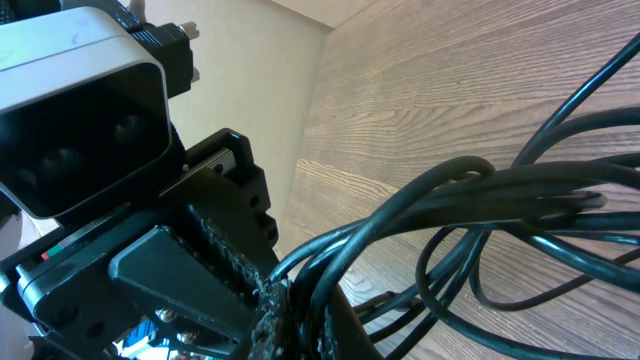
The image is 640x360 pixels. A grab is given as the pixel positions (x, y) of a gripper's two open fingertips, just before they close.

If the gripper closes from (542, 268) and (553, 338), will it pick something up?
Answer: No

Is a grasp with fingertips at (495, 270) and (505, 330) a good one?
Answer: Yes

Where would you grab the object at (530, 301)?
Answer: [[508, 274], [513, 326]]

